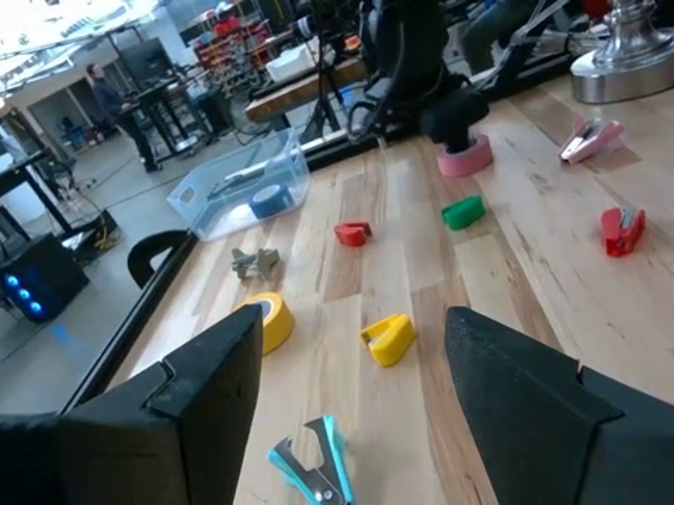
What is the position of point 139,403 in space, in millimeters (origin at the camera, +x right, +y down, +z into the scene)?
(-27, 21, 60)

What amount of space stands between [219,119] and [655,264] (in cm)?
535.4

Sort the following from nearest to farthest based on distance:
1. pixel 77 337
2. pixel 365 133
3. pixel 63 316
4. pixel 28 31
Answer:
pixel 365 133 → pixel 77 337 → pixel 63 316 → pixel 28 31

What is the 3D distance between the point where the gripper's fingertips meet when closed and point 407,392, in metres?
0.207

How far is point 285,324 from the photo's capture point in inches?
15.77

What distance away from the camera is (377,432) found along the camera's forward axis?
282mm

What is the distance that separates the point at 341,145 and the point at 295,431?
21.77 inches

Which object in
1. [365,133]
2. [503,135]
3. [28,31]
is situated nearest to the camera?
[365,133]

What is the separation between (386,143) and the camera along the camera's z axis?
2.396 feet

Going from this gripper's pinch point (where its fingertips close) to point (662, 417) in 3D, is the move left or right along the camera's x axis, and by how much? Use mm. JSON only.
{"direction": "right", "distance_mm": 37}

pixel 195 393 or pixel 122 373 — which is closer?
pixel 195 393

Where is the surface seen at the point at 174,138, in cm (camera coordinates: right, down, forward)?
(-188.5, -132.6, 519.7)

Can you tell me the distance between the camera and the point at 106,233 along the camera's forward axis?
4.118 meters

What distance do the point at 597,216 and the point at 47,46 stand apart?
555.0 centimetres

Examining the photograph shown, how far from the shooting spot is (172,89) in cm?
493.6

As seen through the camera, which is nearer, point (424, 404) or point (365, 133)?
point (424, 404)

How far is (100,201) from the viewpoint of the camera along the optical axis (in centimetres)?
470.6

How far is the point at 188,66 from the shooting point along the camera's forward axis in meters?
4.907

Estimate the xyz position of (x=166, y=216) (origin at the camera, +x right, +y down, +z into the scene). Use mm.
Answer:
(-1529, -320, 4002)

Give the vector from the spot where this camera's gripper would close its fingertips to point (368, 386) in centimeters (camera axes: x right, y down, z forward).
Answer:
(1.6, 7.3, 20.8)

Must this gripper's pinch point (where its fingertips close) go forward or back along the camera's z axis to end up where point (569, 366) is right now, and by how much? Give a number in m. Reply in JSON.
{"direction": "back", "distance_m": 0.034}

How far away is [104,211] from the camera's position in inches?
167.59

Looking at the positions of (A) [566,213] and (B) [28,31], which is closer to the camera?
(A) [566,213]

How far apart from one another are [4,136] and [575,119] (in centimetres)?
440.3

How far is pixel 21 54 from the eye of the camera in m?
4.345

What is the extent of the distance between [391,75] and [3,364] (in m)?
3.464

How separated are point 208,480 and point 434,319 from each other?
296 mm
